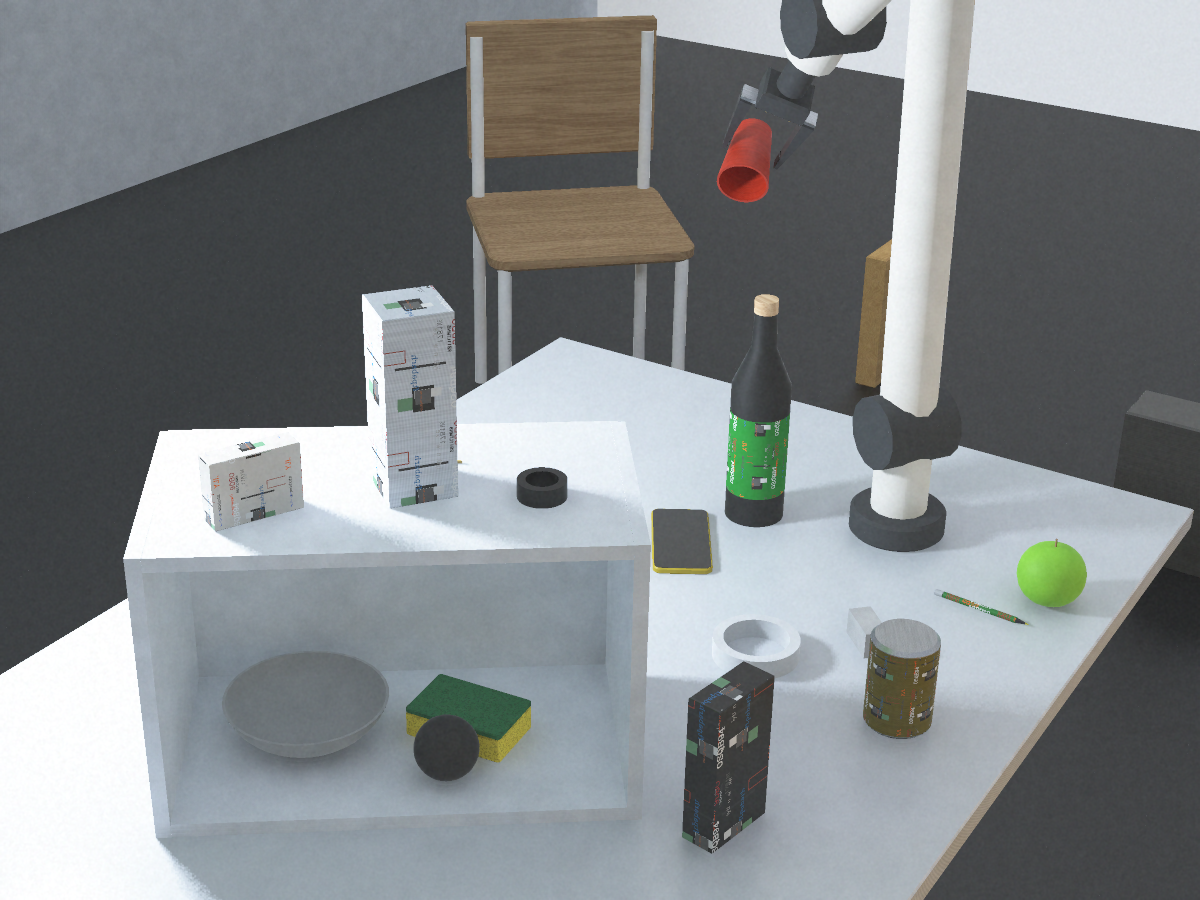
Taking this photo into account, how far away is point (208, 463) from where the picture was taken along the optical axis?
1.693 m

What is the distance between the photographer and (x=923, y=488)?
7.660 feet

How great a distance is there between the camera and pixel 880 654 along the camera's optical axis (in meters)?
1.949

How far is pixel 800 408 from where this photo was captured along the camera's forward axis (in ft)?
8.877

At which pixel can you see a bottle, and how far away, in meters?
(759, 426), 2.324 meters

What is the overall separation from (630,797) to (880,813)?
0.836 feet

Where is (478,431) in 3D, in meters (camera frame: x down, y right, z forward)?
(-0.019, -0.125, 1.916)

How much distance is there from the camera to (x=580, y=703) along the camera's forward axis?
2.009m

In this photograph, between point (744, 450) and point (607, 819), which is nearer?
point (607, 819)

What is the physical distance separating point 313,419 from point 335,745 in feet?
7.807

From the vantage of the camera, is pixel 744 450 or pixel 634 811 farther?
pixel 744 450

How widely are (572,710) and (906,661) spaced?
0.359 metres

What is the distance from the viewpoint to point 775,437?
233.6 cm

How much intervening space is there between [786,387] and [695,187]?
3410 mm

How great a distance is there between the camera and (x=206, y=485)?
5.612 feet

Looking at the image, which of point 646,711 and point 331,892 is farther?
point 646,711

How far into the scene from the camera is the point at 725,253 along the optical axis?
516.0 cm

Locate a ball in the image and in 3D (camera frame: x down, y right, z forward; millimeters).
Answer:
(446, 747), at (295, -152, 1845)

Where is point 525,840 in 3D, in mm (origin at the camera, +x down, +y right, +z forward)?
(384, -73, 1826)
